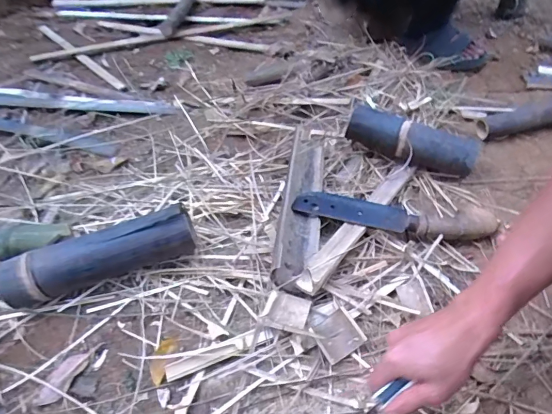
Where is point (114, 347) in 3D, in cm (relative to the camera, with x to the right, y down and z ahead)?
(-25.5, 22.3, 66.7)

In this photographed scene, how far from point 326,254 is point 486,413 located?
1.055 ft

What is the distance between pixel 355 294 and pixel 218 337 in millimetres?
229

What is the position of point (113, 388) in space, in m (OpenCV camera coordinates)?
(-0.239, 0.268, 0.621)

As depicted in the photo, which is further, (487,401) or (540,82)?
(540,82)

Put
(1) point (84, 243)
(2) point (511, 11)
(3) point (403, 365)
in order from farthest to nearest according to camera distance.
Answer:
(2) point (511, 11), (1) point (84, 243), (3) point (403, 365)

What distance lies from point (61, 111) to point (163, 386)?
94.3 centimetres

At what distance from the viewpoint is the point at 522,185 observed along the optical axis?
83.4 cm

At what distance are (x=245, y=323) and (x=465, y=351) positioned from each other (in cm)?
37.1

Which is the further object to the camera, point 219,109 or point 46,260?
point 219,109

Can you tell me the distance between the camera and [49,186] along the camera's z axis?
997 mm

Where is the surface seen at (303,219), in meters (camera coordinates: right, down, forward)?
(0.053, 0.024, 0.768)

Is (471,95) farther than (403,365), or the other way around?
(471,95)

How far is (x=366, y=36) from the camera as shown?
1.342 m

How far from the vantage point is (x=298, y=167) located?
859 millimetres

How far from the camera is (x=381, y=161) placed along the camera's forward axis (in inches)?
35.08

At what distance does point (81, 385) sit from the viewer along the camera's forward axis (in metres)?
0.628

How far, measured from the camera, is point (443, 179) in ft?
2.835

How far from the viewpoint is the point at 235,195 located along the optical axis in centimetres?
85.8

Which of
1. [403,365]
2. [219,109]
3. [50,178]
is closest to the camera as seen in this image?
[403,365]

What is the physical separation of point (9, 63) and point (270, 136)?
3.566ft

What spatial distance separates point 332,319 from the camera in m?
0.633

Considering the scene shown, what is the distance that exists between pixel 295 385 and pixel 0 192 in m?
0.845
